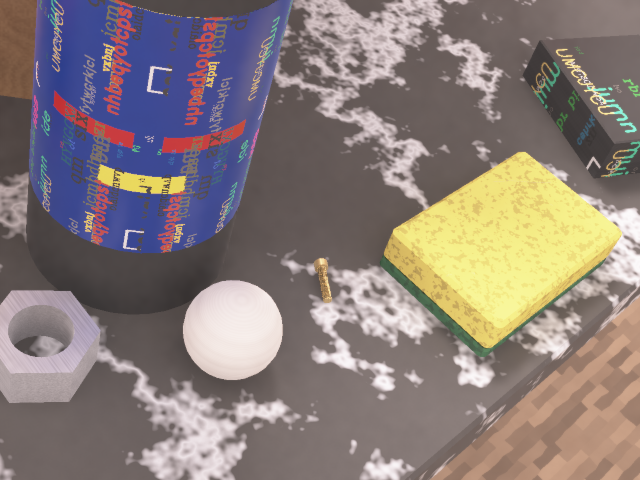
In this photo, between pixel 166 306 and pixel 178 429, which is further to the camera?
pixel 166 306

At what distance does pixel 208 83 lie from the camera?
1.166 feet

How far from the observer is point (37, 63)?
1.246 feet

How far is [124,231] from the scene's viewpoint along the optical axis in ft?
1.325

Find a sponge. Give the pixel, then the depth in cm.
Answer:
[499,251], 48.4 cm

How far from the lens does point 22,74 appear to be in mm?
501

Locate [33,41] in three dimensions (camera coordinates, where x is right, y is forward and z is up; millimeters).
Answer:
(-132, 487, 91)

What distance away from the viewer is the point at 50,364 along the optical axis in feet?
1.293

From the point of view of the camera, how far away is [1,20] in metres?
0.477

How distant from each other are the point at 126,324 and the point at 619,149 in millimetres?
280

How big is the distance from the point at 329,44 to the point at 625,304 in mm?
215

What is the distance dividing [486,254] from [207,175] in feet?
0.490

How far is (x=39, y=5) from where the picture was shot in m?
0.363

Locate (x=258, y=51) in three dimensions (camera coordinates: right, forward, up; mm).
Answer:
(-21, 360, 64)

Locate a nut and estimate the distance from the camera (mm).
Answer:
(52, 323), 419 mm

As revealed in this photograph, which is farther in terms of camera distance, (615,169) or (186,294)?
(615,169)

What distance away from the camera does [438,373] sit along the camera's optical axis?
0.461 metres

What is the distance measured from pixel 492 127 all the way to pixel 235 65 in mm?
258

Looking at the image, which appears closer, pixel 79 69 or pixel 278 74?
pixel 79 69
